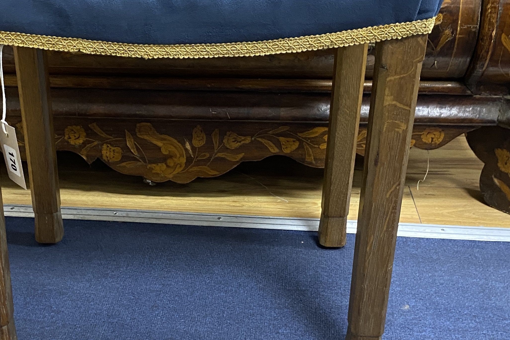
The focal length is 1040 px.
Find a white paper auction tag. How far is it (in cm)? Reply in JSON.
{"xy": [11, 152], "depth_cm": 95.8}
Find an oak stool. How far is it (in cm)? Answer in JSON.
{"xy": [187, 22], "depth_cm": 86.8}
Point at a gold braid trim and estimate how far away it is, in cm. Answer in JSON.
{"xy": [185, 51], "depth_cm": 88.9}
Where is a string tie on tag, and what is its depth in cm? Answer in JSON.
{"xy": [2, 89], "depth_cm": 92.0}
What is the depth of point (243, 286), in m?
1.137
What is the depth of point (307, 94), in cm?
125.8
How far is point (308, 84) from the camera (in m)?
1.248
